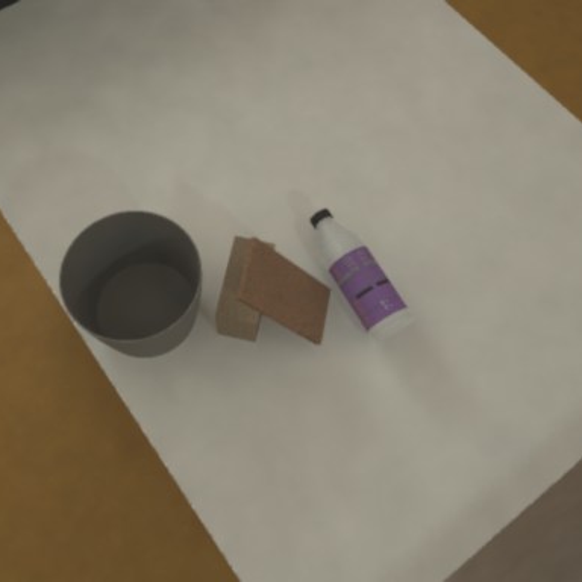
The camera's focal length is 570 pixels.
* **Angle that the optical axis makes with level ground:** 69°
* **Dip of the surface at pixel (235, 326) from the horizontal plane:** 89°
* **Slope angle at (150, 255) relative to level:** 81°
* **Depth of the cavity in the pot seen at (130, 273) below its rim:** 12.1 cm
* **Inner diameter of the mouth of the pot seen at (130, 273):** 16.0 cm
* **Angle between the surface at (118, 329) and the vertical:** 90°
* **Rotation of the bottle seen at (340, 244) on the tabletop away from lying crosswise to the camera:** 60°
